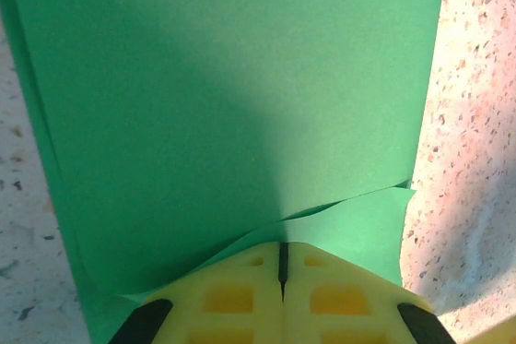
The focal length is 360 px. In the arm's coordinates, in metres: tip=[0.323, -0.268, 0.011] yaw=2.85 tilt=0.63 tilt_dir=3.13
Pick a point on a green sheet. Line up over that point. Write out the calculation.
Green sheet: pixel (225, 65)
Going straight down, the gripper lands at: (278, 257)
Error right in the picture ≈ -0.012 m
Error up in the picture ≈ 0.052 m
Picture right, in the arm's axes = (cos(yaw), sin(yaw)) = (cos(2.85), sin(2.85)) = (-0.958, 0.287)
Picture up, in the arm's axes = (-sin(yaw), cos(yaw)) = (-0.287, -0.958)
Move = error right * picture right + error up * picture up = -0.012 * (-0.958, 0.287) + 0.052 * (-0.287, -0.958) = (-0.003, -0.053) m
Goal = tip + move = (0.323, -0.268) + (-0.003, -0.053) = (0.320, -0.321) m
Distance to move = sqrt((-0.003)^2 + (-0.053)^2) = 0.053 m
Already lined up (within 0.02 m)? 0.053 >= 0.02, so no
